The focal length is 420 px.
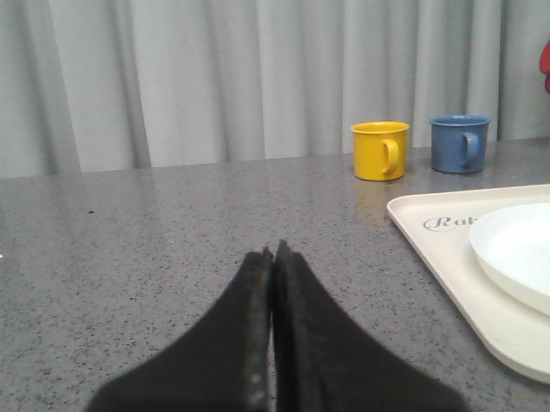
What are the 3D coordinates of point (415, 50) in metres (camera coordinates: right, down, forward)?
(0.227, -0.222, 0.689)

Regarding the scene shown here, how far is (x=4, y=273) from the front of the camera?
383 mm

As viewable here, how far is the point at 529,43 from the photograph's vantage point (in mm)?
663

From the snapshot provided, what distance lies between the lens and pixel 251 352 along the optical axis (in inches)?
2.69

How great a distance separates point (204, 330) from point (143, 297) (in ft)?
0.885

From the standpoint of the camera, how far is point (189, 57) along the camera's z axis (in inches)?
26.43

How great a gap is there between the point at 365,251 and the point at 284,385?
0.963 feet

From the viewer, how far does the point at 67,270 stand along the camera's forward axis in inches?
14.91

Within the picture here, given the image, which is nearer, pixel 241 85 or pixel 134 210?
pixel 134 210

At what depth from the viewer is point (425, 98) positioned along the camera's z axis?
694 millimetres

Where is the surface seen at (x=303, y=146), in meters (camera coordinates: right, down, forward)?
(0.048, -0.070, 0.725)

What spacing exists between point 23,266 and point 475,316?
380 millimetres

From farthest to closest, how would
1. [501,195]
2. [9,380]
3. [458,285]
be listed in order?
[501,195], [458,285], [9,380]

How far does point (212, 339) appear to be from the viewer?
7.3 cm

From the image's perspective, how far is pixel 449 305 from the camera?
283 mm

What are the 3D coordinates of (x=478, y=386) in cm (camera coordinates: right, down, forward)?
(10.3, 10.1, 21.6)

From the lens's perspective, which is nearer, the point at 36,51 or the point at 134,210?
the point at 134,210

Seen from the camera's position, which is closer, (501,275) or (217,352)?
(217,352)

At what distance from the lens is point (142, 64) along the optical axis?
0.671 m

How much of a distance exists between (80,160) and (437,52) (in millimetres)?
612

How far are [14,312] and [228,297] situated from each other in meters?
0.302

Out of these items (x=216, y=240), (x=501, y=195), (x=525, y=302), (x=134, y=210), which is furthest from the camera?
(x=134, y=210)

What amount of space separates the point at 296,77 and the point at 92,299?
1.589 feet
